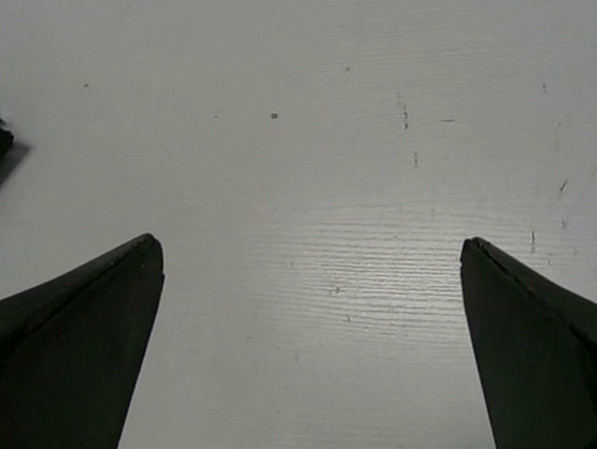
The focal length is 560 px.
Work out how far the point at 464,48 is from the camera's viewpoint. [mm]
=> approx. 425 millimeters
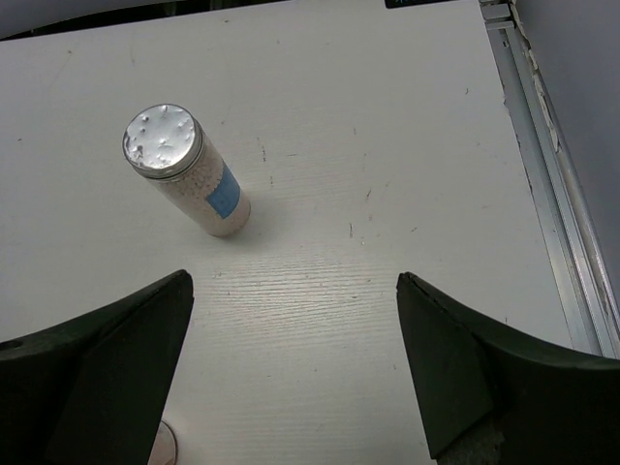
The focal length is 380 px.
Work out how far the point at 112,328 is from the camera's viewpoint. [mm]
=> approx. 89 millimeters
